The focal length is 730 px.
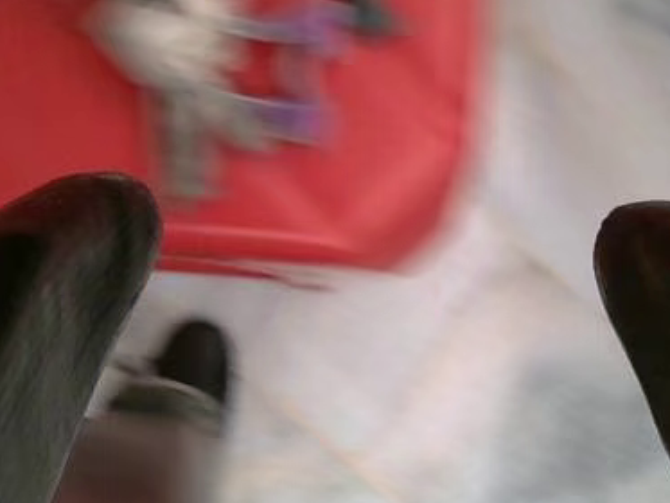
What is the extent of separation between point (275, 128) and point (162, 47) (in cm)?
3.8

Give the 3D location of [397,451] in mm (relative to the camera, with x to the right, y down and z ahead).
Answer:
(55, 177, 663)

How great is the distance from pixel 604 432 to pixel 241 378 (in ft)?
1.119

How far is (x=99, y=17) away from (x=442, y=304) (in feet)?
1.678

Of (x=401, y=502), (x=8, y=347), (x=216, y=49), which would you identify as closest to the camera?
(x=8, y=347)

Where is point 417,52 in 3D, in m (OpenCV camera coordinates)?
(0.024, -0.059, 0.209)

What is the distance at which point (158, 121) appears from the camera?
0.197 metres

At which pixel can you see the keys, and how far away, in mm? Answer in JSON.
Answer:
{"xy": [158, 18], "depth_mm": 185}

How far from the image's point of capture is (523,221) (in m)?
0.683

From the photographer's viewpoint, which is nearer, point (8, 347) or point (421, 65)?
point (8, 347)

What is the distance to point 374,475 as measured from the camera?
0.661m

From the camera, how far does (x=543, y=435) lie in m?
0.683

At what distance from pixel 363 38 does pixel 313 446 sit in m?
0.504

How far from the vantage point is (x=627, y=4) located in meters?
0.765

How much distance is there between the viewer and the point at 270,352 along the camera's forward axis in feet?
2.107

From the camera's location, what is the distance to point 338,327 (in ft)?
2.132

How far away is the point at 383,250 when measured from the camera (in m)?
0.216

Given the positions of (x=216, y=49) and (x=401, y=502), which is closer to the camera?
(x=216, y=49)
